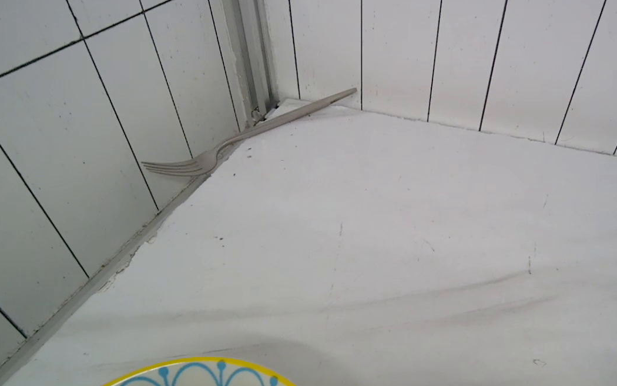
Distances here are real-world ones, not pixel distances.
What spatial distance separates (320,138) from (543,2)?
217 mm

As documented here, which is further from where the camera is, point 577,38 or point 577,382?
point 577,38

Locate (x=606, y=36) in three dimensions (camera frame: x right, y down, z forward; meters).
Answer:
(0.249, -0.122, 0.311)

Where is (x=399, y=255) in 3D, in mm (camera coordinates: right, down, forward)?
(63, 40, 257)

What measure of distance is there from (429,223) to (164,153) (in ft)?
0.87

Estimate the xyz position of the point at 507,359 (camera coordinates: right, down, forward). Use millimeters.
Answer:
(108, 84, 191)

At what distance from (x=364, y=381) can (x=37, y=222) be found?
0.27m

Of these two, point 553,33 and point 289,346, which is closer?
point 289,346

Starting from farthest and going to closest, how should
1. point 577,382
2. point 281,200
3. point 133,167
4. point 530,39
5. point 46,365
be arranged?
point 133,167, point 530,39, point 281,200, point 46,365, point 577,382

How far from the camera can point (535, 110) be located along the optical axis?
358mm

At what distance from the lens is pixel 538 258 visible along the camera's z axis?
0.801 ft

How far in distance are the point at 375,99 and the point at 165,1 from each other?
206mm

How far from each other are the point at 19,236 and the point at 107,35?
0.531 ft

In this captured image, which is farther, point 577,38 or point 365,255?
point 577,38

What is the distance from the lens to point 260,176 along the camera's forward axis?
1.099 ft

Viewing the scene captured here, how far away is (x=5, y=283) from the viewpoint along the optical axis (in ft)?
0.98

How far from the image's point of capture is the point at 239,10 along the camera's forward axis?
1.438ft

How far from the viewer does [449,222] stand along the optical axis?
0.911ft

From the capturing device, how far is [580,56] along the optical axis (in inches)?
12.79

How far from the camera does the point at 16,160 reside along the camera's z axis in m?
0.32

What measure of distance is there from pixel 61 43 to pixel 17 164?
0.290ft

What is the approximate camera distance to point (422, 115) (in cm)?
41.0

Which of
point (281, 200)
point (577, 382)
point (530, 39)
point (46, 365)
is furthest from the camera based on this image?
point (530, 39)
